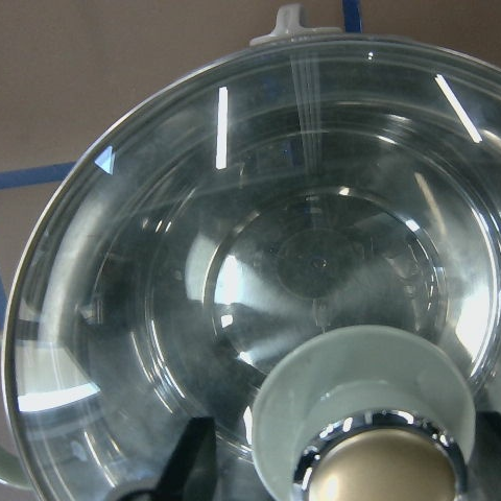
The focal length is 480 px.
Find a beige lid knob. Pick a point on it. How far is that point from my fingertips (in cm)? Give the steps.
Where the fingertips would meet: at (342, 428), depth ~ 16.0 cm
Beige lid knob: at (388, 463), depth ~ 11.7 cm
Forward = object depth - fingertip depth = 11.7 - 16.0 = -4.3 cm
Right of the fingertips ~ 0.8 cm
Down from the fingertips ~ -0.7 cm
Distance = sqrt(forward**2 + right**2 + down**2) = sqrt((-4.3)**2 + 0.8**2 + (-0.7)**2) = 4.4 cm
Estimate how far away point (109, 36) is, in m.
0.271
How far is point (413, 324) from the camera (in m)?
0.278
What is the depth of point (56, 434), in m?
0.178
